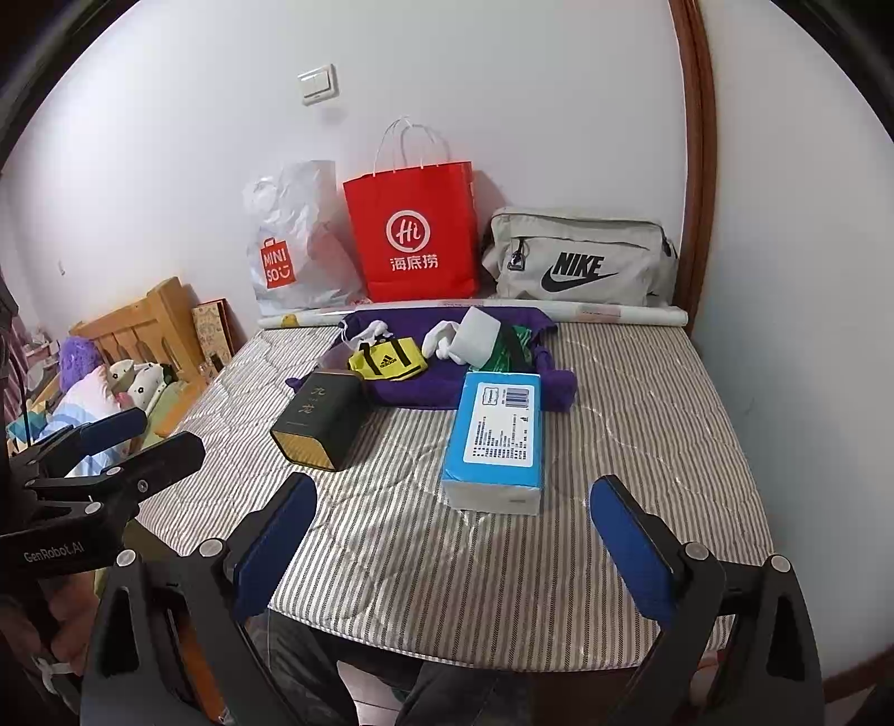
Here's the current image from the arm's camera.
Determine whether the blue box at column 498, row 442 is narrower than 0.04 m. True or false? false
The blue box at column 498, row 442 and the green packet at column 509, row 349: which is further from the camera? the green packet
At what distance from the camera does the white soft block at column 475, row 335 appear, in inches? 17.8 in
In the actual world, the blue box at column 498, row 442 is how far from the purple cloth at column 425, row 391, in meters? 0.147 m
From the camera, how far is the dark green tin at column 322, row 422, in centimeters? 36.5 cm
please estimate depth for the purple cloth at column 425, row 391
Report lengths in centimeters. 43.9 cm
